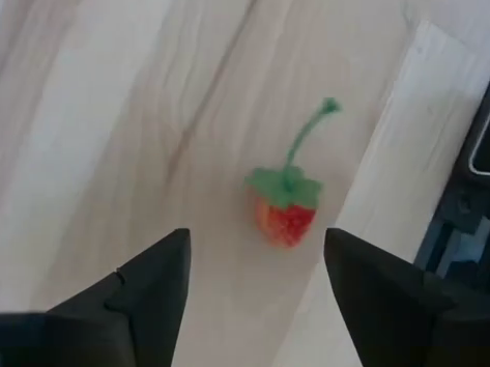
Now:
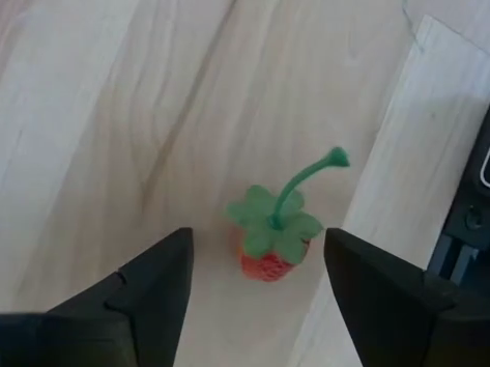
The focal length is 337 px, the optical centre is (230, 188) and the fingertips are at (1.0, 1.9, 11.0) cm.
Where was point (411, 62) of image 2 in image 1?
[410, 61]
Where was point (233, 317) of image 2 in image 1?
[244, 280]
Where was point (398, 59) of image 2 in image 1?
[398, 57]
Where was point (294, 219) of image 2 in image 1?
[301, 183]
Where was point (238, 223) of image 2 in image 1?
[255, 187]
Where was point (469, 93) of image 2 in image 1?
[462, 90]
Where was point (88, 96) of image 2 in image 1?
[124, 85]
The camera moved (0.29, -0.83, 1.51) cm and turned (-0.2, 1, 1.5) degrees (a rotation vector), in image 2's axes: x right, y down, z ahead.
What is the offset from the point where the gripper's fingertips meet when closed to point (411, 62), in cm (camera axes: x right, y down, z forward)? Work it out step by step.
Same point in image 1: (410, 61)
Lens distortion: small
With the camera's turn undone = (410, 61) rotated by (0.2, -1, -1.5) degrees = (399, 56)
Disparity in x = 399 − 411 = -12 px
Pixels from centre = 399 − 230 = 169 px
Depth = (focal length × move right − pixels from centre × move ahead) ÷ disparity = (337 × 0.29 − 169 × 1.51) ÷ (-12) = (97.73 − 255.19) ÷ (-12) = -157.46 ÷ (-12) = 13.1 cm
Right of the camera = (x − centre x) × depth ÷ focal length = (411 − 230) × 13.1 ÷ 337 = 7.0 cm
Down from the camera = (y − centre y) × depth ÷ focal length = (62 − 188) × 13.1 ÷ 337 = -4.9 cm
Offset = (right, down, depth) − fingertips = (7.0, -4.9, 13.1) − (1.0, 1.9, 11.0) = (6.0, -6.8, 2.1) cm
If I closed now, would that point be between the fingertips? no
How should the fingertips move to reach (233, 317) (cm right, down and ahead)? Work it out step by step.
Same point in image 1: (244, 280)
Lens distortion: small
With the camera's turn undone = (244, 280) rotated by (0.2, -1, -1.5) degrees = (240, 278)
Disparity in y = 278 − 317 = -39 px
Pixels from centre = 278 − 188 = 90 px
Depth = (focal length × move down − pixels from centre × move ahead) ÷ disparity = (337 × (-0.83) − 90 × 1.51) ÷ (-39) = (-279.71 − 135.9) ÷ (-39) = -415.61 ÷ (-39) = 10.7 cm
Right of the camera = (x − centre x) × depth ÷ focal length = (233 − 230) × 10.7 ÷ 337 = 0.1 cm
Down from the camera = (y − centre y) × depth ÷ focal length = (317 − 188) × 10.7 ÷ 337 = 4.1 cm
Offset = (right, down, depth) − fingertips = (0.1, 4.1, 10.7) − (1.0, 1.9, 11.0) = (-0.9, 2.2, -0.3) cm
If I closed now, would that point be between the fingertips? no
